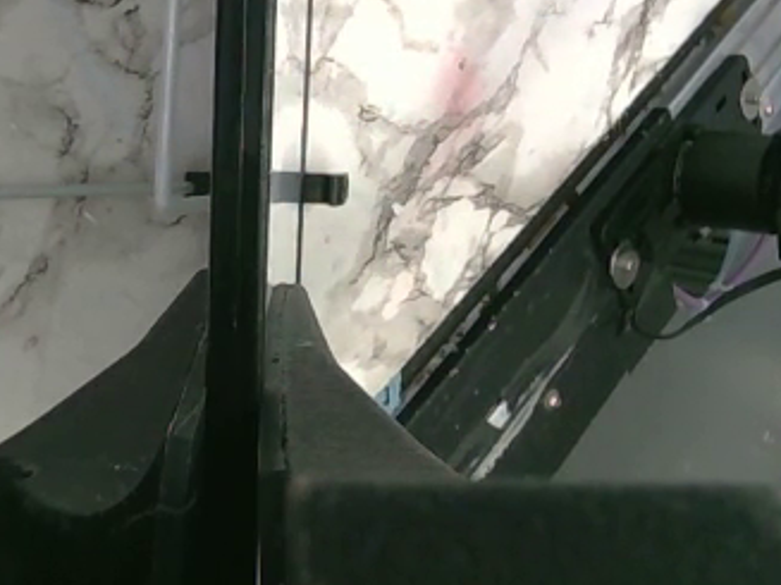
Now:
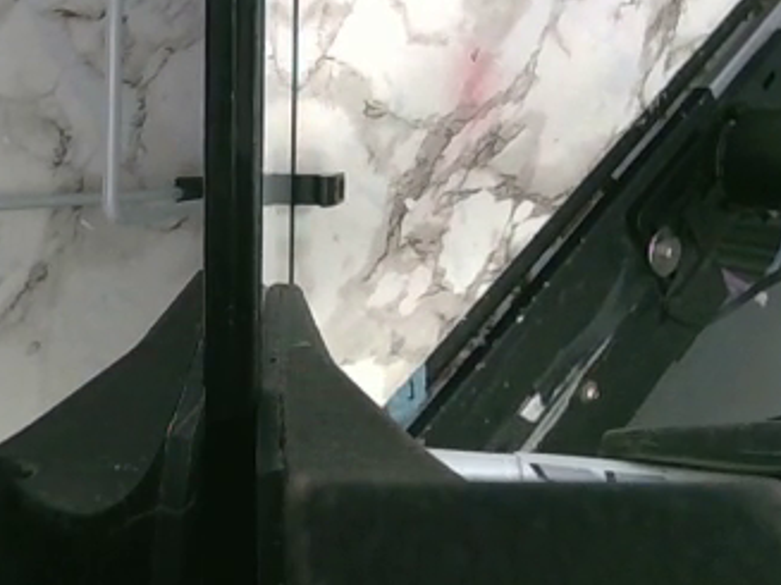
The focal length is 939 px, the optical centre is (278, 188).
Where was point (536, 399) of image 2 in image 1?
[502, 406]
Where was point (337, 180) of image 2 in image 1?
[344, 180]
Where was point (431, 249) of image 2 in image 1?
[414, 254]
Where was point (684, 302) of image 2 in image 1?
[639, 314]
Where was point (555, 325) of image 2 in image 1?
[522, 334]
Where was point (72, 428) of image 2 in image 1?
on the gripper
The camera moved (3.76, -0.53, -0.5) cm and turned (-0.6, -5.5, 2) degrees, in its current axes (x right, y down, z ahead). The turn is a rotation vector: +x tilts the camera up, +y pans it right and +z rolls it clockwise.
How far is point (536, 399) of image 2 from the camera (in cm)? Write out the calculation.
In image 1: (502, 406)
Lens distortion: small
Without the rotation = (502, 406) rotated by (0.6, 5.5, -2) degrees = (607, 392)
Shift in x = 607 - 536 = 71 px
Pixels from centre = 607 - 278 = 329 px
Depth = (focal length * move right - pixels from centre * move ahead) / shift = (939 * 3.76 - 329 * (-0.5)) / 71 = (3530.64 - (-164.5)) / 71 = 3695.14 / 71 = 52.0 cm
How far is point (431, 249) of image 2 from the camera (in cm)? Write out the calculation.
In image 1: (414, 254)
Lens distortion: small
Without the rotation = (414, 254) rotated by (0.6, 5.5, -2) degrees = (510, 239)
Shift in x = 510 - 431 = 79 px
Pixels from centre = 510 - 278 = 232 px
Depth = (focal length * move right - pixels from centre * move ahead) / shift = (939 * 3.76 - 232 * (-0.5)) / 79 = (3530.64 - (-116)) / 79 = 3646.64 / 79 = 46.2 cm
